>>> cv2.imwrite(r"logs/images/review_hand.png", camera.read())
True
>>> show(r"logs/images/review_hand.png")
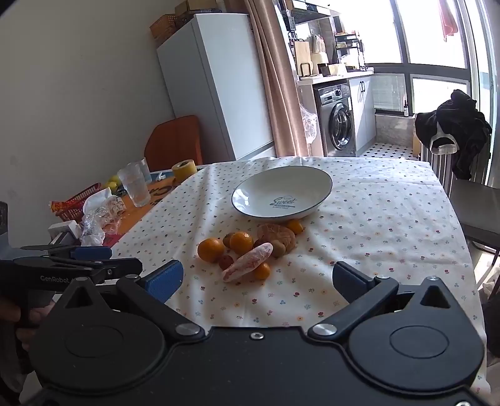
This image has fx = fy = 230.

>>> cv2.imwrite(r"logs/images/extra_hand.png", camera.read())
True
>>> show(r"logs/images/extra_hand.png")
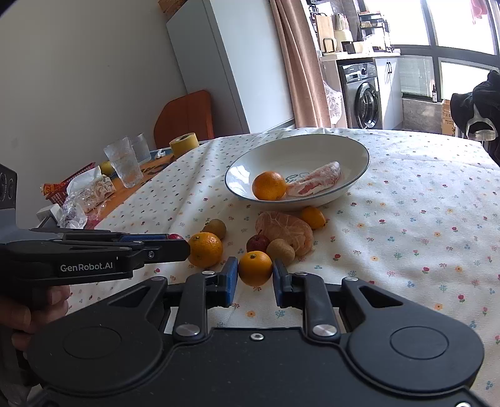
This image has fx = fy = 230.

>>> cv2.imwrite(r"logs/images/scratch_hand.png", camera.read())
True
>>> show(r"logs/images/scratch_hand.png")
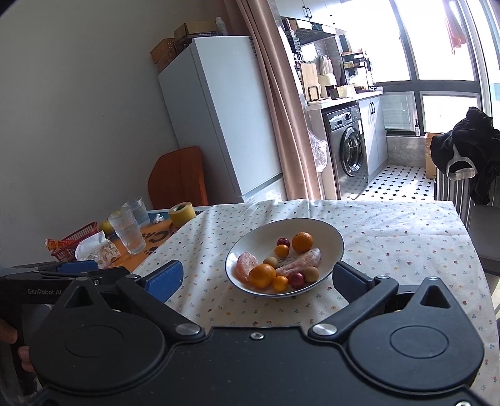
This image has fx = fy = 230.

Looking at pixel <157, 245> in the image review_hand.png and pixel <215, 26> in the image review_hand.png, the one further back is pixel <215, 26> in the image review_hand.png.
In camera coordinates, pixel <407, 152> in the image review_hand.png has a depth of 87 inches.
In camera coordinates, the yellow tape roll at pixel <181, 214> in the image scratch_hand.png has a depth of 27 inches.
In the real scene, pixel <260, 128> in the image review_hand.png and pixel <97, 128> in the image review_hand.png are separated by 41 inches, point to point.
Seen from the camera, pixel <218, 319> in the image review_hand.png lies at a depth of 11 inches.
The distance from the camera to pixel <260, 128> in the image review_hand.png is 53 inches.
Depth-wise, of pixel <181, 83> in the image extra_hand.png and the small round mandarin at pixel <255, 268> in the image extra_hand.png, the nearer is the small round mandarin at pixel <255, 268> in the image extra_hand.png.
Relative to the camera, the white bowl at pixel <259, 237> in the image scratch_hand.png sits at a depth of 18 inches.
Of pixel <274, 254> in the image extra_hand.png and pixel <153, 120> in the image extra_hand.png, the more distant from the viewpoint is pixel <153, 120> in the image extra_hand.png.
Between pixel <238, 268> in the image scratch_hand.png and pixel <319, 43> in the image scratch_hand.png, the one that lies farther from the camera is pixel <319, 43> in the image scratch_hand.png.
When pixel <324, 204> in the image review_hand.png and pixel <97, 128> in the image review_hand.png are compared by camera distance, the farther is pixel <97, 128> in the image review_hand.png.
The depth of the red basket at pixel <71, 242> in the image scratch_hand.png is 24 inches.
